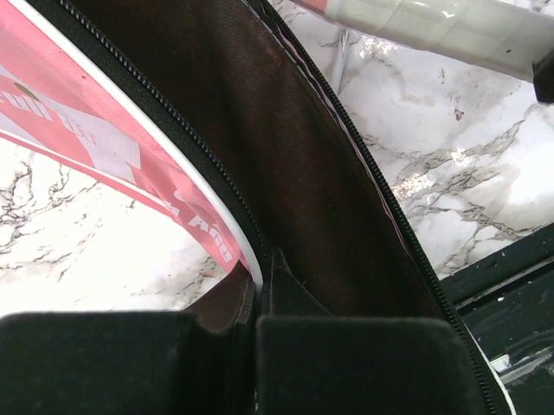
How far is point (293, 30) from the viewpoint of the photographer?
23.4 centimetres

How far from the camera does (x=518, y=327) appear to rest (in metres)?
0.27

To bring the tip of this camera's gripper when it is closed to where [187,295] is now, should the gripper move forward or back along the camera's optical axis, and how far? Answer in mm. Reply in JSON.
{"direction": "forward", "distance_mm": 113}

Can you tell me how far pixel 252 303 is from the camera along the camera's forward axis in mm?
88

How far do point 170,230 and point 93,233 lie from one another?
58mm

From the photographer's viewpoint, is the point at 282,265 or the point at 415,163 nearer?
the point at 282,265

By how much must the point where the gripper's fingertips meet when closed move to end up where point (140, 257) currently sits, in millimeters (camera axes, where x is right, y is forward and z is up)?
(-99, 108, -16)

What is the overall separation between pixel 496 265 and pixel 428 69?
0.521ft

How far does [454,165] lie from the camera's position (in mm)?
249

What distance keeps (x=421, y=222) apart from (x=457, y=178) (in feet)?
0.14

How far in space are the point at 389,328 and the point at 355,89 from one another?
0.767 ft

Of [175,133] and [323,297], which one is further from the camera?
[323,297]

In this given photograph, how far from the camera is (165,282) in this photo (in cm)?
26.0

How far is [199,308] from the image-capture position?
81 millimetres

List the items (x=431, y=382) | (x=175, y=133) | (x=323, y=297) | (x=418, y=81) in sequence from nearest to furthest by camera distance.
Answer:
(x=431, y=382)
(x=175, y=133)
(x=323, y=297)
(x=418, y=81)

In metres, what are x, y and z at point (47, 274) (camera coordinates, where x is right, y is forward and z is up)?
(-0.179, 0.259, -0.048)

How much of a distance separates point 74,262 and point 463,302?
0.31m

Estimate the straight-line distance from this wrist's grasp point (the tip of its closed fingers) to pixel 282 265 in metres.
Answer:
0.03

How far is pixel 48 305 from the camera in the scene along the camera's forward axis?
10.33 inches

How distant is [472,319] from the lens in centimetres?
26.9

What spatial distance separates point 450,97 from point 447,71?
18mm

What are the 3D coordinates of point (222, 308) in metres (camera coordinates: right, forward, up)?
(-0.014, 0.082, -0.023)

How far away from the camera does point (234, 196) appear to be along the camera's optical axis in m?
0.10

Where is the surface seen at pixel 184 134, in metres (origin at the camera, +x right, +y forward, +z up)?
(-0.027, 0.098, 0.022)

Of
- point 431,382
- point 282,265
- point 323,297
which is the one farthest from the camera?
point 323,297

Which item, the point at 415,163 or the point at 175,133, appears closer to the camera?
the point at 175,133

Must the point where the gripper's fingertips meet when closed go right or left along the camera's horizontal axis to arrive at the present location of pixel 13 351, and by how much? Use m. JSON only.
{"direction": "left", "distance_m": 0.019}
